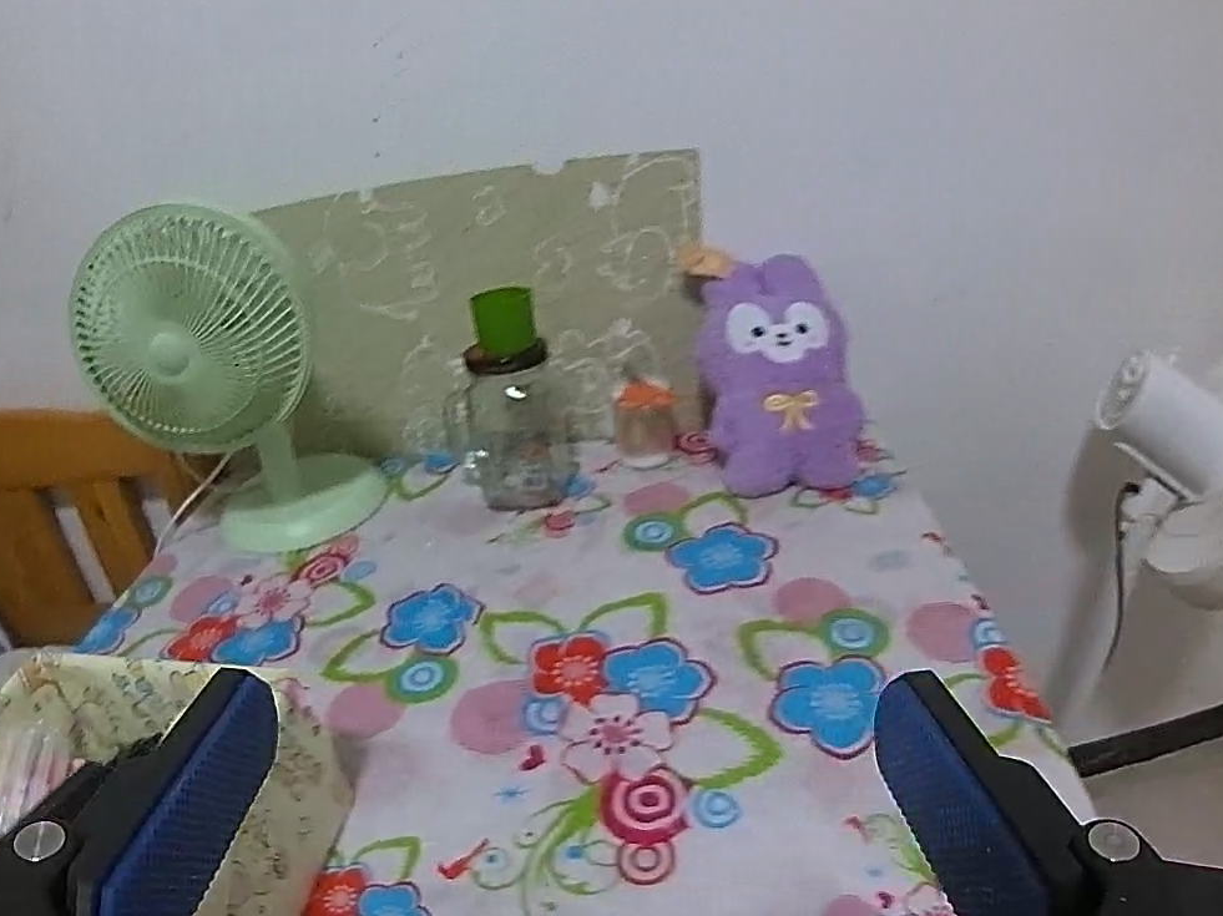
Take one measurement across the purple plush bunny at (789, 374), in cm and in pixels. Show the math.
True size ≈ 12.1 cm
Endpoints: (710, 388), (844, 366)
Size in pixels = √((844 − 710)² + (388 − 366)²) = 136 px
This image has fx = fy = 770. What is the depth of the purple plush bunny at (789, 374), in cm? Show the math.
Depth = focal length × true size ÷ size in pixels = 770 × 12.1 ÷ 136 = 68.5 cm
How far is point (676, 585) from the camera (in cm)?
54.8
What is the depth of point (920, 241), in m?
0.688
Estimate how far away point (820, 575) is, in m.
0.533
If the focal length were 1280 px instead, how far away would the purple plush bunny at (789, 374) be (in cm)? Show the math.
Depth = focal length × true size ÷ size in pixels = 1280 × 12.1 ÷ 136 = 113.9 cm
